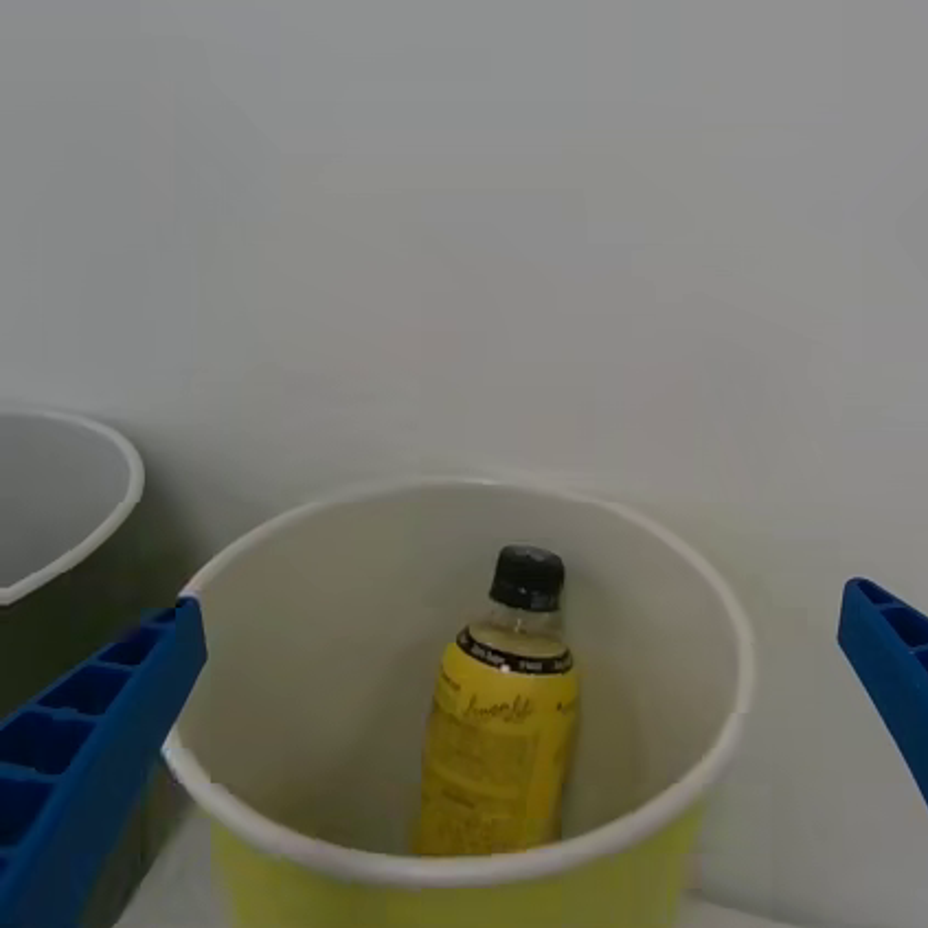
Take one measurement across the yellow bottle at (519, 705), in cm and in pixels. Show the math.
Actual size ~ 5.6 cm
Edge pixels: (435, 695), (575, 713)
Apparent size = sqrt((575 - 435)**2 + (713 - 695)**2) = 141 px
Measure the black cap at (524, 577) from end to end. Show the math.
Actual size ~ 2.7 cm
Edge pixels: (497, 571), (561, 585)
Apparent size = sqrt((561 - 497)**2 + (585 - 571)**2) = 66 px
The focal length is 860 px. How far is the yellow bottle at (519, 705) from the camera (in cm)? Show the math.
Distance from the camera = focal length * actual size / apparent size = 860 * 5.6 / 141 = 34.2 cm
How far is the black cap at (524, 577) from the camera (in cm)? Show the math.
Distance from the camera = focal length * actual size / apparent size = 860 * 2.7 / 66 = 35.2 cm
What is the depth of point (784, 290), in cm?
33.9
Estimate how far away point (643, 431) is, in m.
0.375
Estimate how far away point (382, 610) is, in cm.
39.9
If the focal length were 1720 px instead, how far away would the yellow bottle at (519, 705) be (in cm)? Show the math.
Distance from the camera = focal length * actual size / apparent size = 1720 * 5.6 / 141 = 68.3 cm
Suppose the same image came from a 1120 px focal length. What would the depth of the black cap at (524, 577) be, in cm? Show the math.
Distance from the camera = focal length * actual size / apparent size = 1120 * 2.7 / 66 = 45.8 cm
